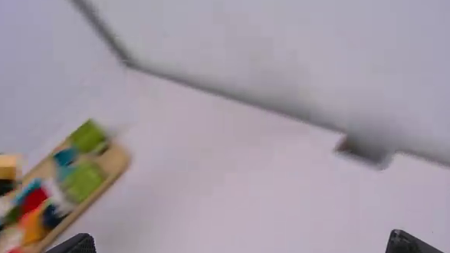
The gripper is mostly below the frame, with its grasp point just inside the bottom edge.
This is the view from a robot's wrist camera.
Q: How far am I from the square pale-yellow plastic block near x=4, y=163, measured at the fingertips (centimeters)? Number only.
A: 28.5
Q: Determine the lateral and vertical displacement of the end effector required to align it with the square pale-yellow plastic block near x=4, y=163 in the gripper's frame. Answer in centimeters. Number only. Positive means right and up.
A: -21.9, -6.9
